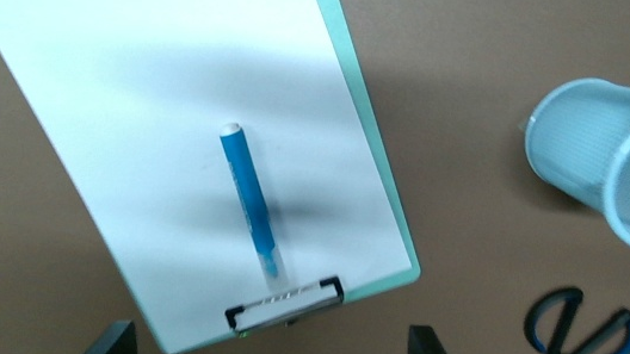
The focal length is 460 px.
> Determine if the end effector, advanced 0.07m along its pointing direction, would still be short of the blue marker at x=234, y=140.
yes
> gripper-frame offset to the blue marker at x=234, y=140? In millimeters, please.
The gripper should go 38mm left, 61mm up and 165mm forward.
